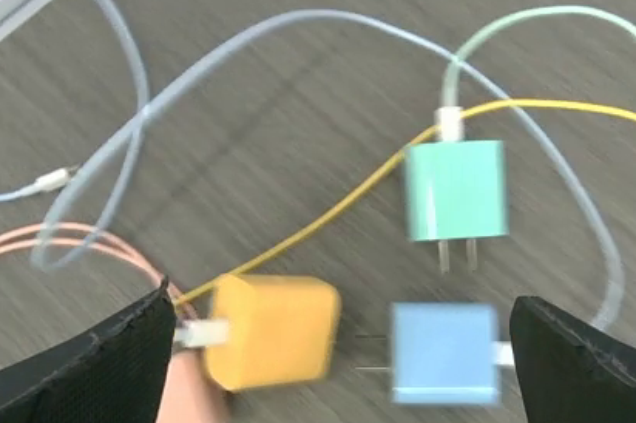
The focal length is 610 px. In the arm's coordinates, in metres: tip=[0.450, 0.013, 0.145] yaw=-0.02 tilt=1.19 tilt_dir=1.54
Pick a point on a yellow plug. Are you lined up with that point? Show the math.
Yellow plug: at (280, 320)
Going straight down, the gripper lands at: (338, 367)
Offset right in the image ≈ -0.023 m
Offset up in the image ≈ 0.014 m
Image right, in the arm's axes = (cos(yaw), sin(yaw)) = (cos(-0.02), sin(-0.02)) = (1.000, -0.020)
Image up, in the arm's axes = (-sin(yaw), cos(yaw)) = (0.020, 1.000)
Move = offset right · image right + offset up · image up = -0.023 · (1.000, -0.020) + 0.014 · (0.020, 1.000) = (-0.023, 0.014) m
Goal = tip + move = (0.450, 0.013) + (-0.023, 0.014) = (0.427, 0.027) m
Distance to move = √((-0.023)² + 0.014²) = 0.027 m
Lined up (within 0.02 m)? 0.027 ≥ 0.02, so no
